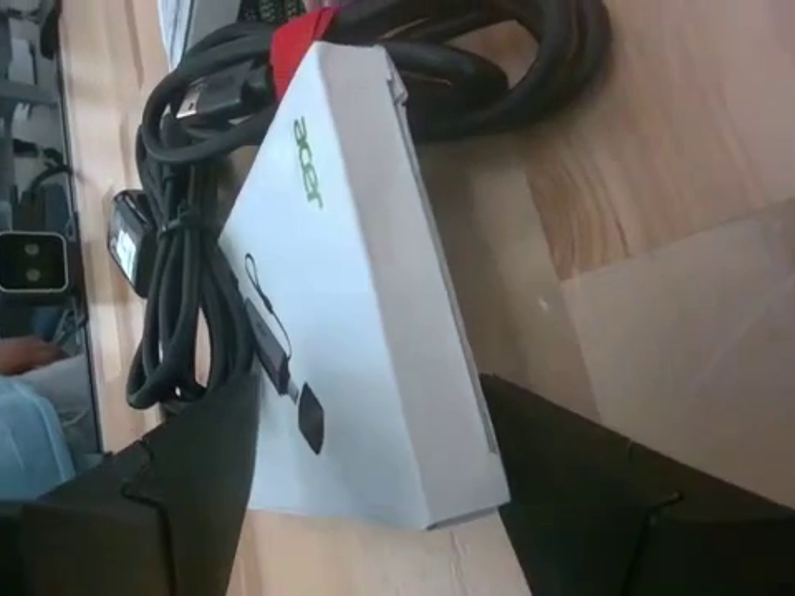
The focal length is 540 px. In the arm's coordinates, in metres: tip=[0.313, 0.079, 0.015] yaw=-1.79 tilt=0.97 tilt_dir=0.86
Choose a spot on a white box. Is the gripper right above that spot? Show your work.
White box: pixel (363, 283)
Going straight down, the gripper lands at: (370, 394)
Gap right in the picture ≈ 0.017 m
Gap up in the picture ≈ 0.021 m
Picture right, in the arm's axes = (cos(yaw), sin(yaw)) = (cos(-1.79), sin(-1.79)) = (-0.217, -0.976)
Picture up, in the arm's axes = (-sin(yaw), cos(yaw)) = (0.976, -0.217)
Move = gap right × picture right + gap up × picture up = 0.017 × (-0.217, -0.976) + 0.021 × (0.976, -0.217) = (0.017, -0.021) m
Goal = tip + move = (0.313, 0.079) + (0.017, -0.021) = (0.330, 0.058) m
Distance to move = √(0.017² + (-0.021)²) = 0.027 m
Lined up (within 0.02 m)? 0.027 ≥ 0.02, so no
